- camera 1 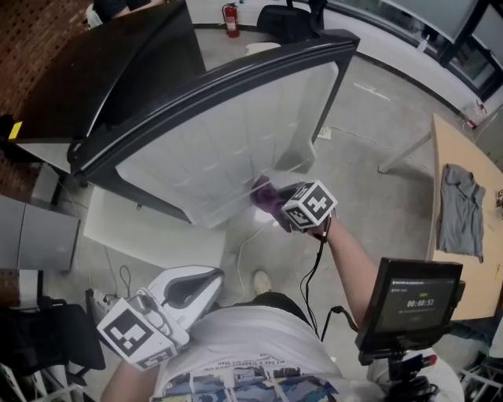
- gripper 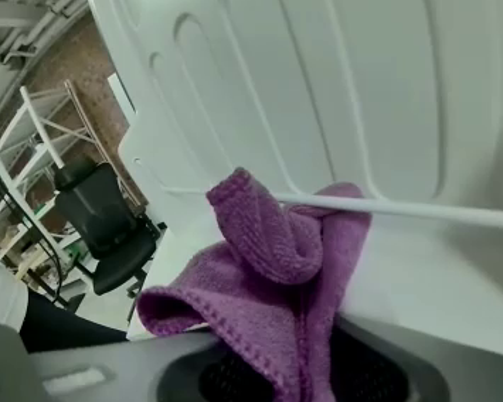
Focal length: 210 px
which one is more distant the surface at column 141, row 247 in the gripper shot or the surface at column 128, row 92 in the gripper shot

I think the surface at column 141, row 247 in the gripper shot.

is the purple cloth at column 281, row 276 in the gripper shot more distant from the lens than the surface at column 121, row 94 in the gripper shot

no

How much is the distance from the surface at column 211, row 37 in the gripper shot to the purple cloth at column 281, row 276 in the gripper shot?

Roughly 13.8 cm in a straight line.

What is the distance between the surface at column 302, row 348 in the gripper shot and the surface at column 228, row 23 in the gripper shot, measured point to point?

Approximately 16.9 cm.

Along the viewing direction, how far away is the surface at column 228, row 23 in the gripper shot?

The surface at column 228, row 23 in the gripper shot sits about 10.0 cm away.

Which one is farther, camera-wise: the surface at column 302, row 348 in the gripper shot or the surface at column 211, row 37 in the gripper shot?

The surface at column 211, row 37 in the gripper shot is further away.

